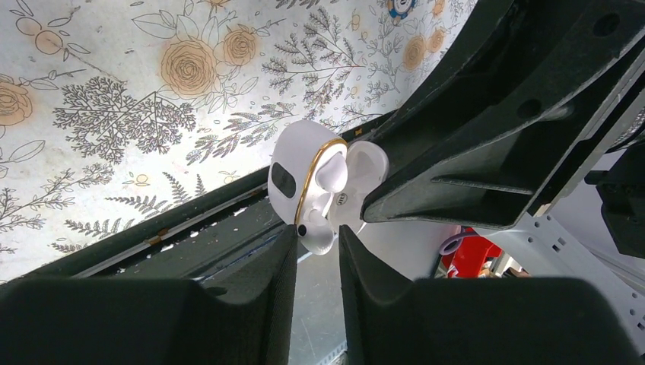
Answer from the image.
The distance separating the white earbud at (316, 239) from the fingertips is 0.6 cm.
